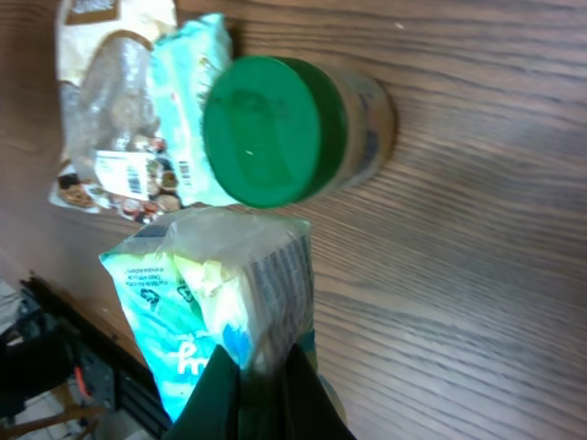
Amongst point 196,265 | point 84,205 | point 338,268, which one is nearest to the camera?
point 196,265

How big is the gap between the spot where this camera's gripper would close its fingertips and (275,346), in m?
0.014

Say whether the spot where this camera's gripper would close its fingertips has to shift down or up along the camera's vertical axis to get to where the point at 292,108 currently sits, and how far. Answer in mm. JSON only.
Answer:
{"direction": "up", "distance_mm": 79}

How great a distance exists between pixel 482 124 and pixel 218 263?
0.165 metres

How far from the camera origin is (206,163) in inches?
11.09

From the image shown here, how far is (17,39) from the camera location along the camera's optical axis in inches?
17.29

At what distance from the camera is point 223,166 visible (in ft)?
0.606

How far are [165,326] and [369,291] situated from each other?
17.2cm

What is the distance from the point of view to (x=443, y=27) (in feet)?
0.644

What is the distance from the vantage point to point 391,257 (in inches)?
9.35

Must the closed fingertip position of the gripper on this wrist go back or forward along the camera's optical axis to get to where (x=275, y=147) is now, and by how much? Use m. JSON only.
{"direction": "forward", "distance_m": 0.071}

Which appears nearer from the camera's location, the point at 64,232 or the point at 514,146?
the point at 514,146

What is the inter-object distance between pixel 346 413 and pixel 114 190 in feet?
0.842

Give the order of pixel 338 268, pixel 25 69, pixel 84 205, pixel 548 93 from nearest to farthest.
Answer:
pixel 548 93 < pixel 338 268 < pixel 84 205 < pixel 25 69

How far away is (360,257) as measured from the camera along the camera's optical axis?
0.249m

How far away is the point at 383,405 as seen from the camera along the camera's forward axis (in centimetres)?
26.2

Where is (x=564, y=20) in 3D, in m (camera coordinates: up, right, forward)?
(0.084, 0.113, 0.171)

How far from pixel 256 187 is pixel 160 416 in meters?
0.323

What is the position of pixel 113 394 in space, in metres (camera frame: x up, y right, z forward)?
(-0.193, -0.199, 0.426)

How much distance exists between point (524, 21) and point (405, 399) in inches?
8.49

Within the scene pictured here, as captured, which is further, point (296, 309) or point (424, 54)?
point (424, 54)

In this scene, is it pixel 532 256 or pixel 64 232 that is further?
pixel 64 232

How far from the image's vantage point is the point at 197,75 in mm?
250

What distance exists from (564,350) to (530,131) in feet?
0.350

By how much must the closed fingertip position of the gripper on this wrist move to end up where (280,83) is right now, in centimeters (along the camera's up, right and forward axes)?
(8.9, 0.0, 6.3)

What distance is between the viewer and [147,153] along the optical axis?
1.025 ft

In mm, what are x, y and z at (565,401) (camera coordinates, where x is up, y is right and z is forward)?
(-90, 134, 202)
